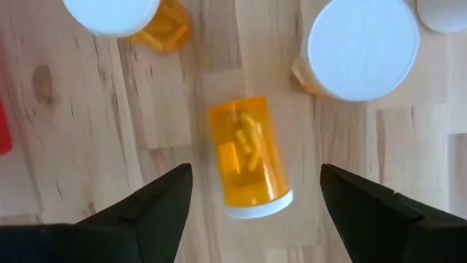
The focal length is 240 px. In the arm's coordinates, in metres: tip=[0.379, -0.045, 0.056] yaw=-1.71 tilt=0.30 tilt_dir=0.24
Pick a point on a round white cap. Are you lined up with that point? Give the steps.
Round white cap: at (363, 39)
Going straight down, the gripper lands at: (260, 161)
Gap right in the image ≈ 0.042 m
Gap up in the image ≈ 0.058 m
Image right, in the arm's axes = (cos(yaw), sin(yaw)) = (cos(-1.71), sin(-1.71)) = (-0.139, -0.990)
Image up, in the arm's axes = (-sin(yaw), cos(yaw)) = (0.990, -0.139)
Move = gap right · image right + gap up · image up = 0.042 · (-0.139, -0.990) + 0.058 · (0.990, -0.139) = (0.052, -0.050) m
New position = tip + move = (0.379, -0.045) + (0.052, -0.050) = (0.431, -0.095) m
Distance to move = √(0.052² + (-0.050)²) = 0.072 m
Lined up (within 0.02 m)? 0.072 ≥ 0.02, so no
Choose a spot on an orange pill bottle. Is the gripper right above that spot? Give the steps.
Orange pill bottle: at (258, 193)
Going straight down, the gripper lands at: (260, 161)
Gap right in the image ≈ -0.001 m
Gap up in the image ≈ -0.017 m
Image right, in the arm's axes = (cos(yaw), sin(yaw)) = (cos(-1.71), sin(-1.71)) = (-0.139, -0.990)
Image up, in the arm's axes = (-sin(yaw), cos(yaw)) = (0.990, -0.139)
Move = gap right · image right + gap up · image up = -0.001 · (-0.139, -0.990) + (-0.017) · (0.990, -0.139) = (-0.017, 0.003) m
New position = tip + move = (0.379, -0.045) + (-0.017, 0.003) = (0.362, -0.042) m
Distance to move = √((-0.017)² + 0.003²) = 0.017 m
Lined up (within 0.02 m)? 0.017 < 0.02, so yes
